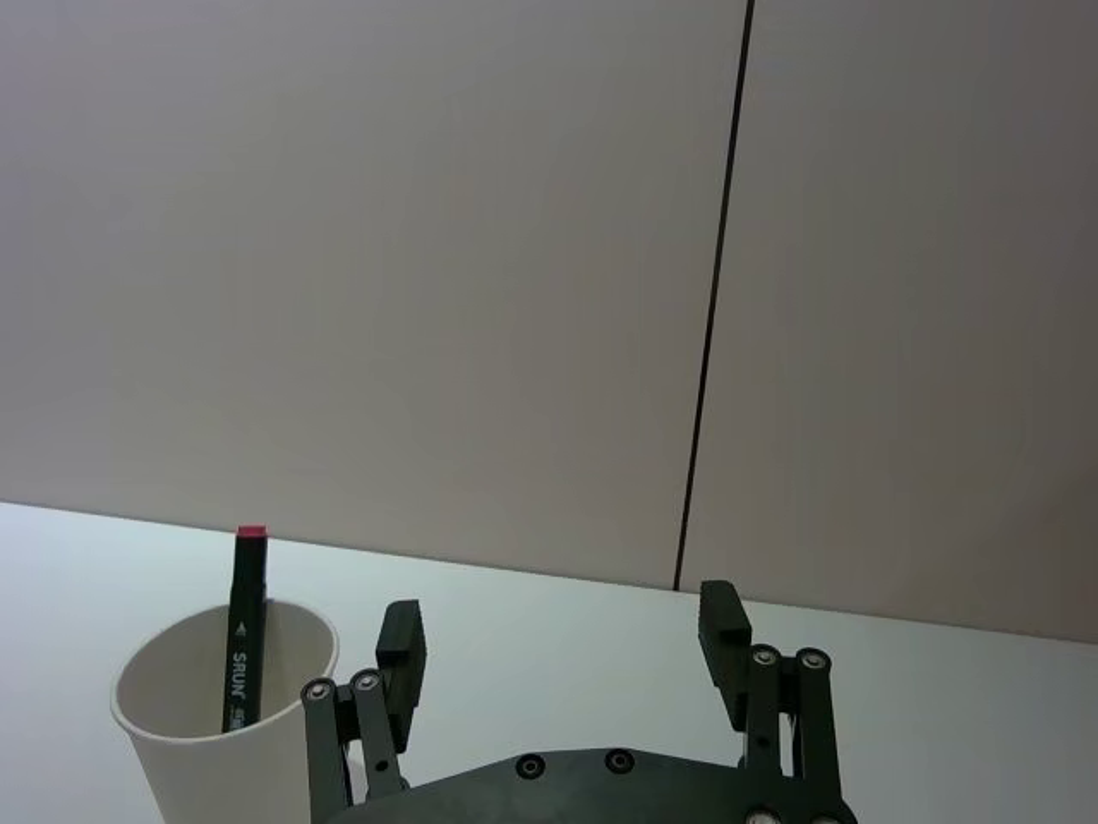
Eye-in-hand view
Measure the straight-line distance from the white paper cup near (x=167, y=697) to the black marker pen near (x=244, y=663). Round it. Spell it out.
four centimetres
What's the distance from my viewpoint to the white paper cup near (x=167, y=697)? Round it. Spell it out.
thirty-one centimetres
